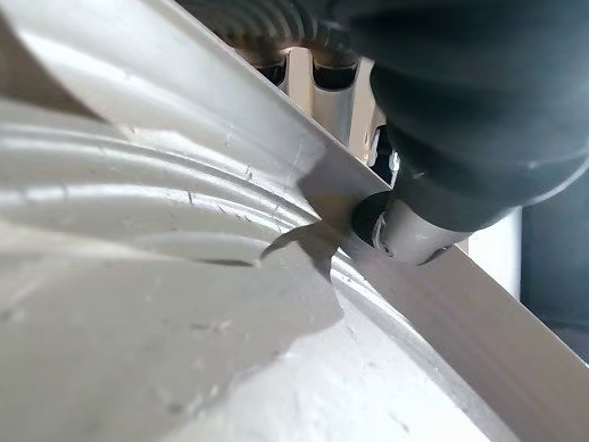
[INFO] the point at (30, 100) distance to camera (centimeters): 6.2
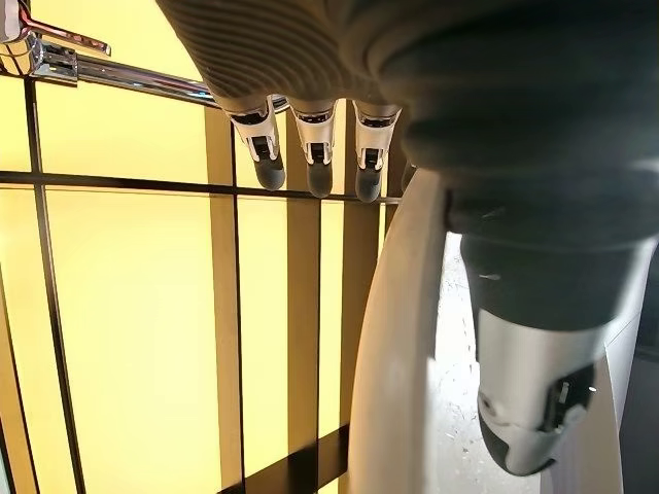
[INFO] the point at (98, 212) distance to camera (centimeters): 53.0
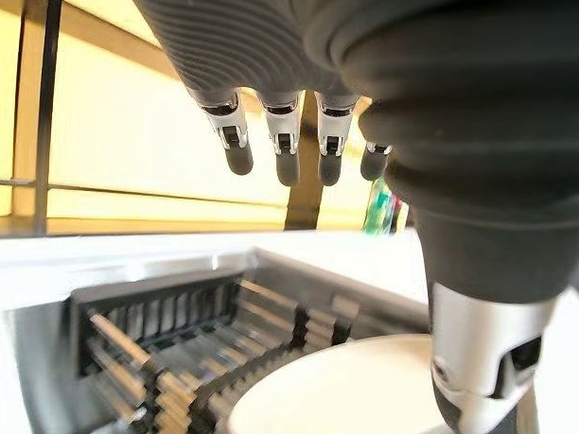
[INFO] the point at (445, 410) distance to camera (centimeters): 8.4
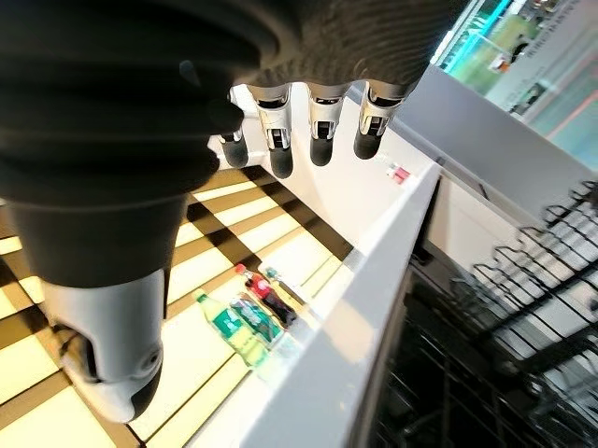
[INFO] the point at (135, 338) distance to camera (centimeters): 7.1
